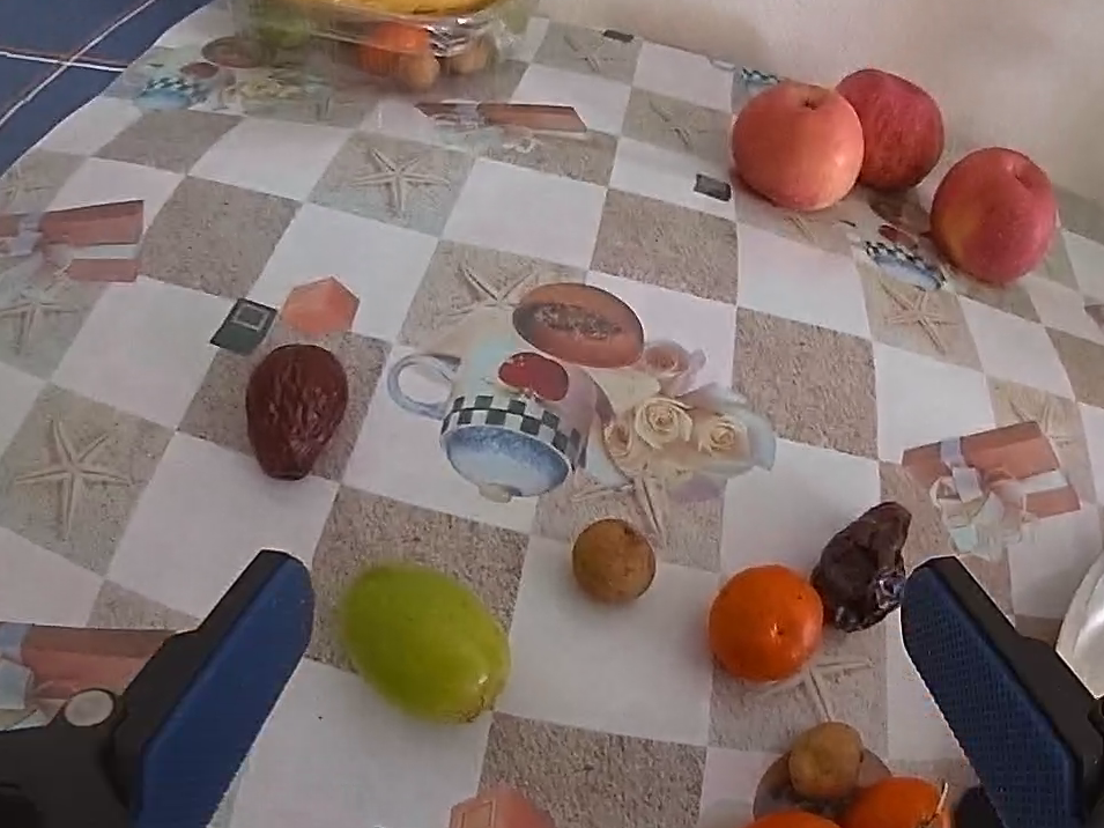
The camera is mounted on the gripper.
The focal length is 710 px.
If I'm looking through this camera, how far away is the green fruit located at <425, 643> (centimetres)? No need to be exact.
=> 17 cm from the camera.
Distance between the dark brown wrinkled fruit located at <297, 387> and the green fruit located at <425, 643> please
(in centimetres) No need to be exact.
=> About 9 cm.
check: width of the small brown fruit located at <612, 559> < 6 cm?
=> Yes.
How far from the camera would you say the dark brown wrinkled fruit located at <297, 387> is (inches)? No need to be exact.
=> Looks like 8 in.
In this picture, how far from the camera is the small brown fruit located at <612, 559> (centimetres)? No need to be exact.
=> It's 21 cm away.
